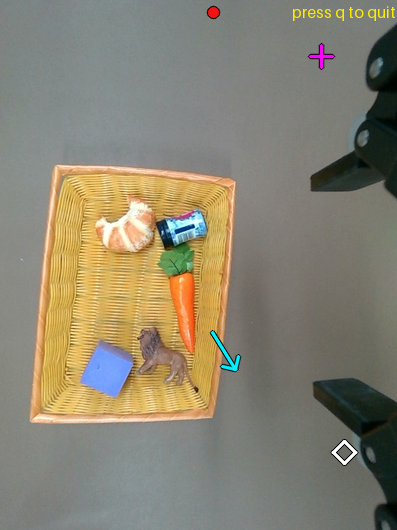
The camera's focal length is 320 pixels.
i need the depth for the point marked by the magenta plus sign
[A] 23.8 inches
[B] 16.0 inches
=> [A] 23.8 inches
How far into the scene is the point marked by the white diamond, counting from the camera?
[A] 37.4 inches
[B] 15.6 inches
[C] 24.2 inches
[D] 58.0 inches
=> [C] 24.2 inches
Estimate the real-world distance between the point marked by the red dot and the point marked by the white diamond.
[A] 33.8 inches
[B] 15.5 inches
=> [A] 33.8 inches
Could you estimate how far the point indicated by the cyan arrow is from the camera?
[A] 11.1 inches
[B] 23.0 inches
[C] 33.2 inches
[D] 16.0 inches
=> [B] 23.0 inches
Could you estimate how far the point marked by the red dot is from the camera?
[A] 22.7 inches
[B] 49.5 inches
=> [A] 22.7 inches
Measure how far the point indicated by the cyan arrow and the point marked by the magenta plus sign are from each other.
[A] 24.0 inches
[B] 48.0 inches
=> [A] 24.0 inches
